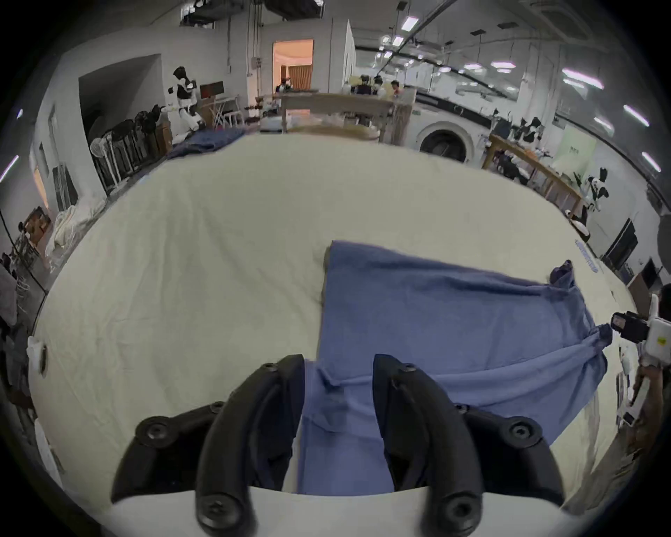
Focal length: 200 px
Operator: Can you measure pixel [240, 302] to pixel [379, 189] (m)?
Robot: 0.341m
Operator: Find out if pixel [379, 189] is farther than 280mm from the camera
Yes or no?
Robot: yes
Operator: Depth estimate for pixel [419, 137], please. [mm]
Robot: 1046mm
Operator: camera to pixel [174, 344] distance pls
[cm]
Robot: 15.6cm
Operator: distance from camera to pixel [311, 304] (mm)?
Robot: 209mm
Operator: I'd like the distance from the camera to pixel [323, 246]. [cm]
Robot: 26.7cm
